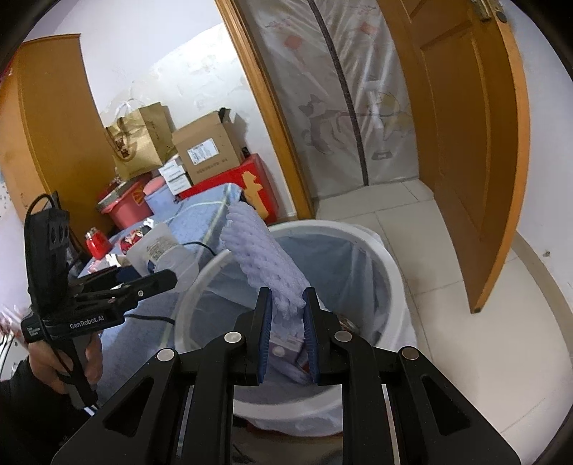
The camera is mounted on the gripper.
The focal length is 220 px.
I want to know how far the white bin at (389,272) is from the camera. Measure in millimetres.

about 191 mm

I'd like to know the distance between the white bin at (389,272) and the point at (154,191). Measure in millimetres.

about 1106 mm

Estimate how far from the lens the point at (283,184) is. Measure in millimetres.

about 1116 mm

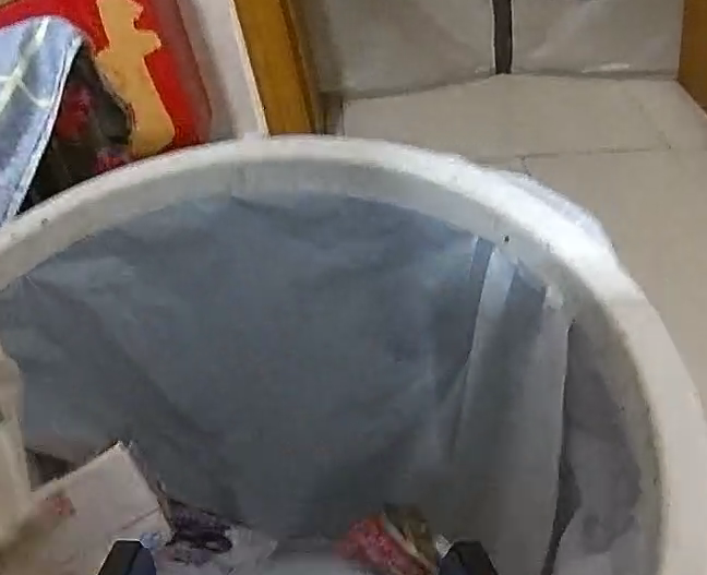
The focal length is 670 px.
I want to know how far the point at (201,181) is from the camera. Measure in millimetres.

about 231 mm

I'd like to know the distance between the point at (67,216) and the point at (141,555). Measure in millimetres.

about 151 mm

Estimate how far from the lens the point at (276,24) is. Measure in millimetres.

about 980 mm

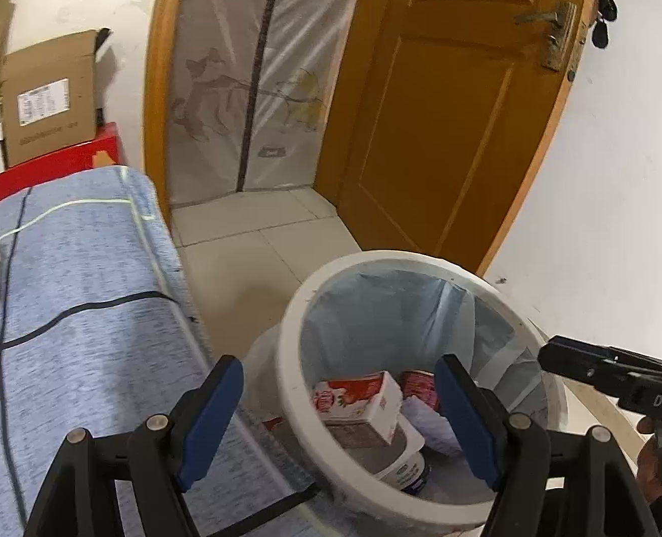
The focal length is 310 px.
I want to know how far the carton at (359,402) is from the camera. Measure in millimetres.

about 214 mm

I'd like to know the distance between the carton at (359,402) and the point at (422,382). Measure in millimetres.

about 109 mm

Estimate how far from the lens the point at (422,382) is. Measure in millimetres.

about 294 mm

